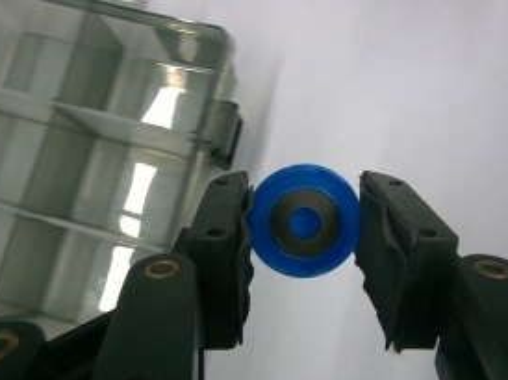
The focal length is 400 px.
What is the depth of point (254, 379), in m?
0.193
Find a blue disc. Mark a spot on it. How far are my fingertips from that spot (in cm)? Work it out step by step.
Where the fingertips would meet: pixel (296, 205), depth ≈ 10.8 cm
Blue disc: pixel (303, 219), depth ≈ 9.6 cm
Forward = object depth - fingertip depth = 9.6 - 10.8 = -1.2 cm
Right of the fingertips ≈ 0.1 cm
Down from the fingertips ≈ 0.4 cm
Total distance = √(forward² + right² + down²) = √((-1.2)² + 0.1² + 0.4²) = 1.3 cm
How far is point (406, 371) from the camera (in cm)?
19.0
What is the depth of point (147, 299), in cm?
6.4
